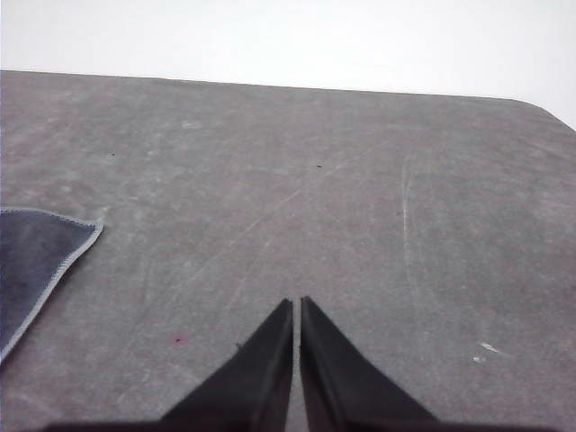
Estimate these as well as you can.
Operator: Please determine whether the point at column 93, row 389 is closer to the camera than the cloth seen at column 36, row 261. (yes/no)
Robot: yes
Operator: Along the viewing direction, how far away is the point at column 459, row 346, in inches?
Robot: It's roughly 10.2in from the lens.
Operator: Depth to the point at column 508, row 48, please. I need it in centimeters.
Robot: 66.7cm from the camera.
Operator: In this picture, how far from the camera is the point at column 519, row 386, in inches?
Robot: Estimated at 9.4in.
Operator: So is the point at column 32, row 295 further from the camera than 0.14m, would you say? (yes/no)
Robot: yes
